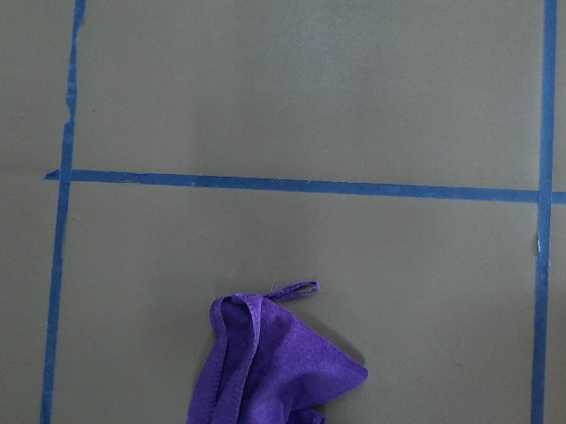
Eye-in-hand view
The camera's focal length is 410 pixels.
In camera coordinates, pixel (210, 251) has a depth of 342 mm.
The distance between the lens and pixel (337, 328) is 334 mm.
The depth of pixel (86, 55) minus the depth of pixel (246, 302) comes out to 48 mm.
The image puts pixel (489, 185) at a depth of 330 mm.
